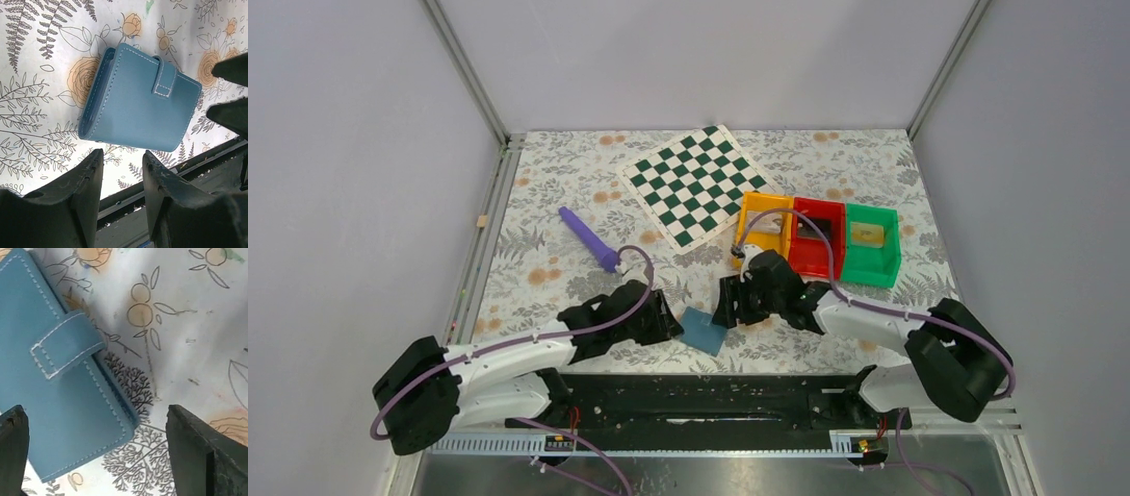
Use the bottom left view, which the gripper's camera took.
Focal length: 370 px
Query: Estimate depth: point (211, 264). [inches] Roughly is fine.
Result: 6 inches
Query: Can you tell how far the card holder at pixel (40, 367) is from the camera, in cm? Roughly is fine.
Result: 18 centimetres
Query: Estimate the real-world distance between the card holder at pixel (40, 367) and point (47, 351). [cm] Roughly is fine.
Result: 1 centimetre
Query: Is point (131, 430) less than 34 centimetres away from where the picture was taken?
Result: yes
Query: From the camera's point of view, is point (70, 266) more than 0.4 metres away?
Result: no
